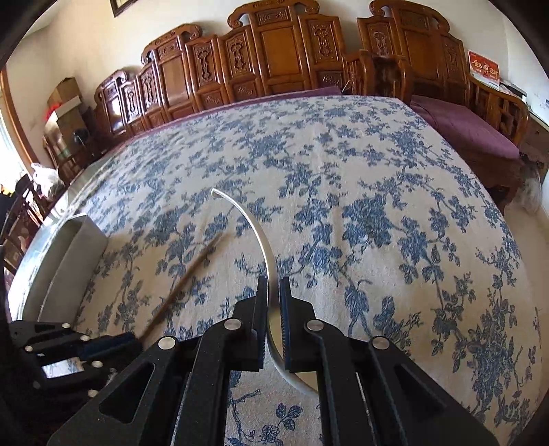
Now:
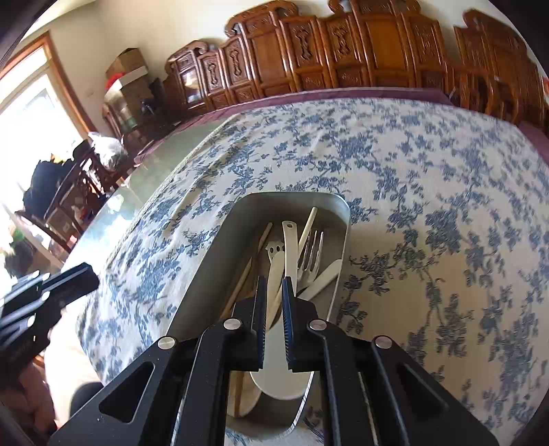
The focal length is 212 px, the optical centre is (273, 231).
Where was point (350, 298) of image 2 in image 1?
[93, 280]
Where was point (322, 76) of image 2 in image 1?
[220, 93]
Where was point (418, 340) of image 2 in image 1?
[108, 312]
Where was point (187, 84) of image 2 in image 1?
[112, 113]
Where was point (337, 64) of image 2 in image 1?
[233, 79]
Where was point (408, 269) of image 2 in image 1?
[122, 261]
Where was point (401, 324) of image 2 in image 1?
[105, 298]
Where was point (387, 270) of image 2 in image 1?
[113, 262]
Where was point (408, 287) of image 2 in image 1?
[116, 274]
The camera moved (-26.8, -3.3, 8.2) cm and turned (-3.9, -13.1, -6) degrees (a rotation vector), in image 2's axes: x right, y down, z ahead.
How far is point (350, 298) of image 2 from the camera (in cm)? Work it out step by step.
In image 1: (93, 280)
Lens distortion: too large to triangulate
Depth ≈ 17.7 cm
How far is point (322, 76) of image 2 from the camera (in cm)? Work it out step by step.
In image 1: (220, 93)
Lens distortion: too large to triangulate
Depth ≈ 94.3 cm
